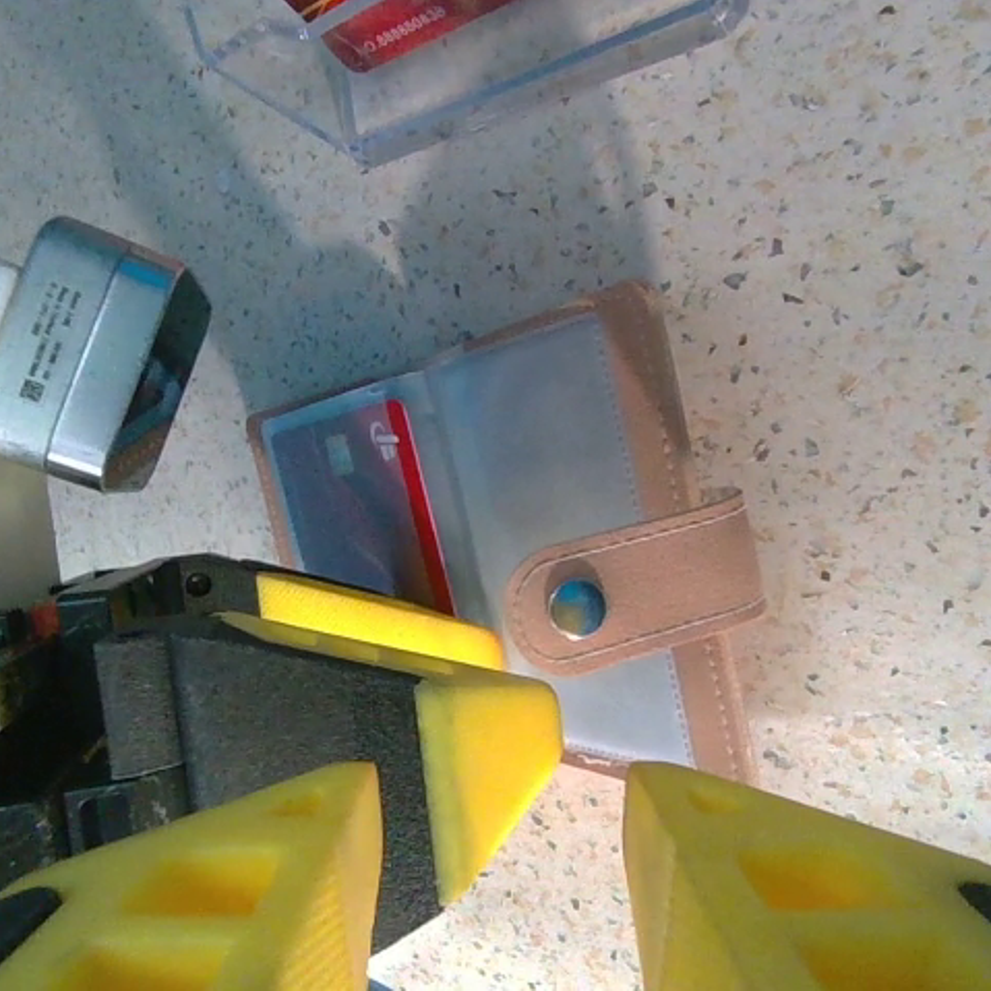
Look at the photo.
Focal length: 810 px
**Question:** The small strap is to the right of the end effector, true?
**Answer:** yes

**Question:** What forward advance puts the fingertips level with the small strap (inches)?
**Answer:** 2.4

